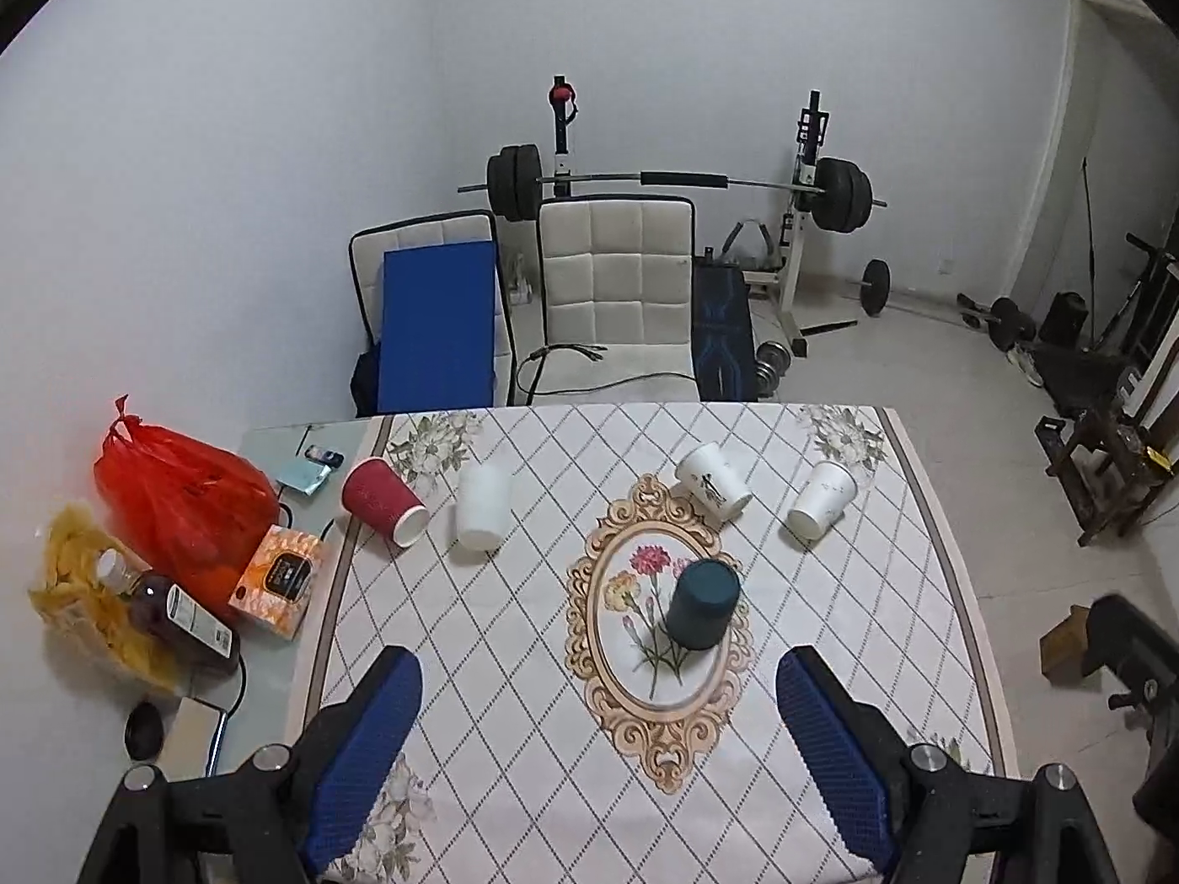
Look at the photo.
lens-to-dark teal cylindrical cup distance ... 47.5 cm.
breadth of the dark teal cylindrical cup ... 6.3 cm.
